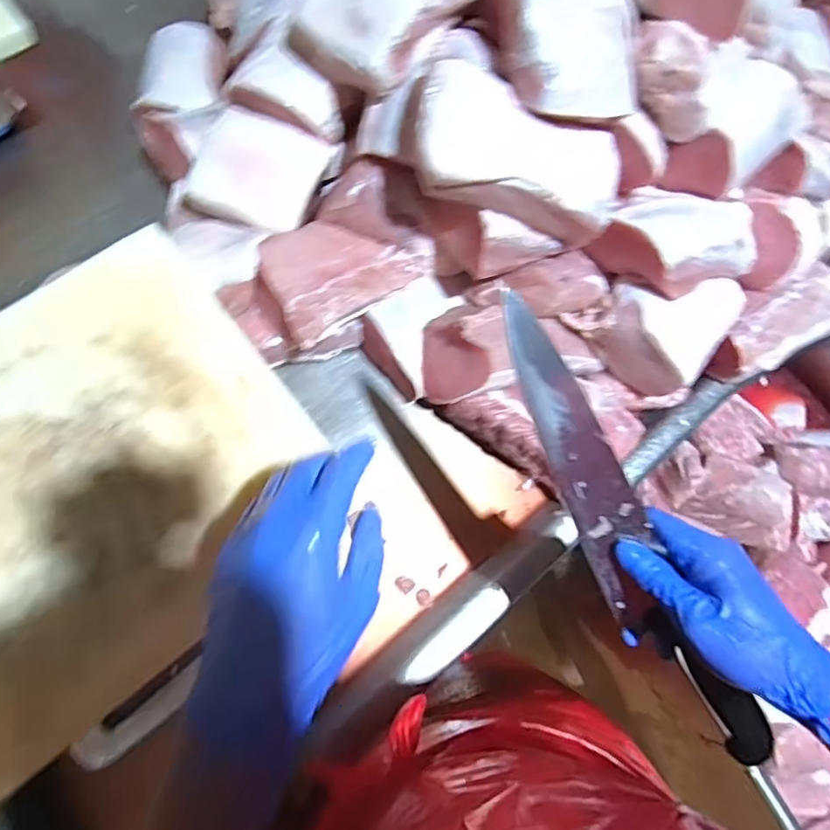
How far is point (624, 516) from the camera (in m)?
0.390
